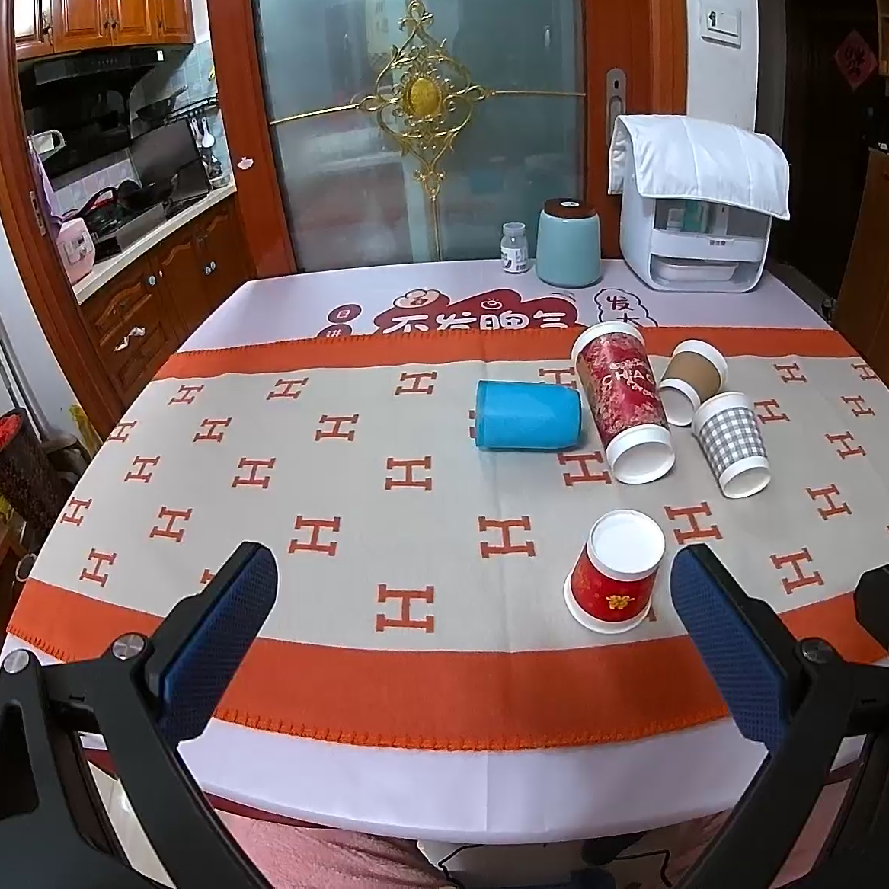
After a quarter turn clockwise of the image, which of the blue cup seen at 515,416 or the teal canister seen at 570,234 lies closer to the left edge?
the blue cup

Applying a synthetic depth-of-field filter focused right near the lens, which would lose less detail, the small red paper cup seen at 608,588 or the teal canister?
the small red paper cup

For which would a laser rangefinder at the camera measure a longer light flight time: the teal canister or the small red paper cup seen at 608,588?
the teal canister

